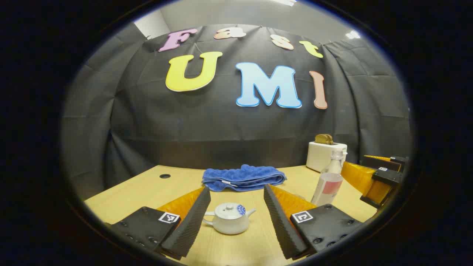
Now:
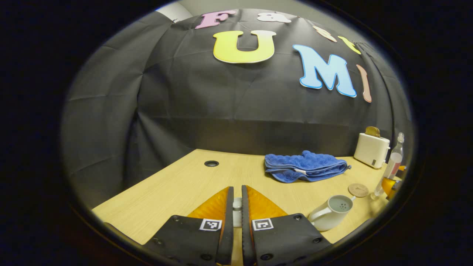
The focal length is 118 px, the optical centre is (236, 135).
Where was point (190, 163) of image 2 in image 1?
[149, 176]
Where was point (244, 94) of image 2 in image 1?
[187, 118]
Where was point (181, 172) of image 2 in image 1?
[141, 182]
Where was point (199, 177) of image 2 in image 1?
[152, 186]
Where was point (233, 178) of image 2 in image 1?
[177, 187]
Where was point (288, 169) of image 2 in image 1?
[216, 181]
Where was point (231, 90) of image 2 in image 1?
[177, 115]
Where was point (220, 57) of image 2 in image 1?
[169, 86]
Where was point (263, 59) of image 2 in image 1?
[203, 85]
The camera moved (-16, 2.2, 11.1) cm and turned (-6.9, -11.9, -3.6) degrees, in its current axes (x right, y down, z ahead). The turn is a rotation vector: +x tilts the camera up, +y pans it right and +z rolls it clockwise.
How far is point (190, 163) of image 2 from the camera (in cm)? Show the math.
In image 1: (149, 176)
Lens distortion: too large to triangulate
Depth ≈ 41.3 cm
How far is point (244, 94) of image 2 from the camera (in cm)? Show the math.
In image 1: (187, 118)
Lens distortion: too large to triangulate
Depth ≈ 49.8 cm
